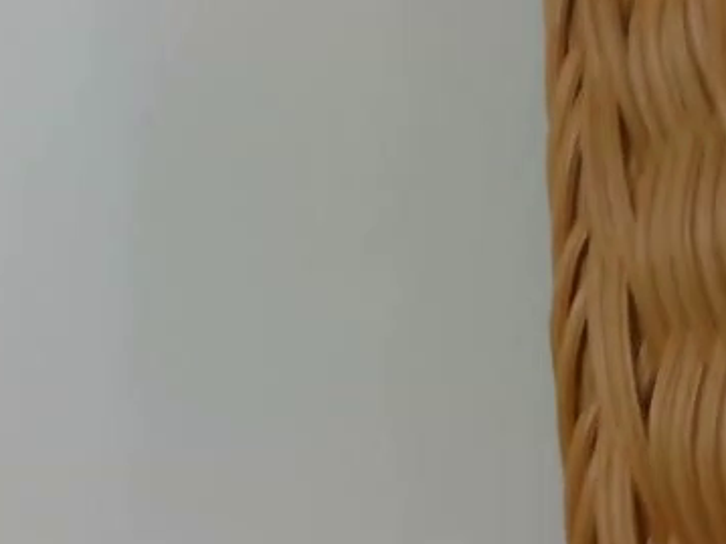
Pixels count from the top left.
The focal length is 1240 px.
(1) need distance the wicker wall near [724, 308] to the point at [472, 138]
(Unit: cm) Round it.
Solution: 9
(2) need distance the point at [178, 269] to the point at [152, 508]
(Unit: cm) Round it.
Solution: 4
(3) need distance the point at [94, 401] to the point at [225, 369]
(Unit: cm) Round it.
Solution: 2
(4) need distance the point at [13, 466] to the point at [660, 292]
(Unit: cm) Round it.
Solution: 10
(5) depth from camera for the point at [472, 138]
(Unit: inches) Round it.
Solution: 8
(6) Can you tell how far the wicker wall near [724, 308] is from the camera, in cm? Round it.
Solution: 12
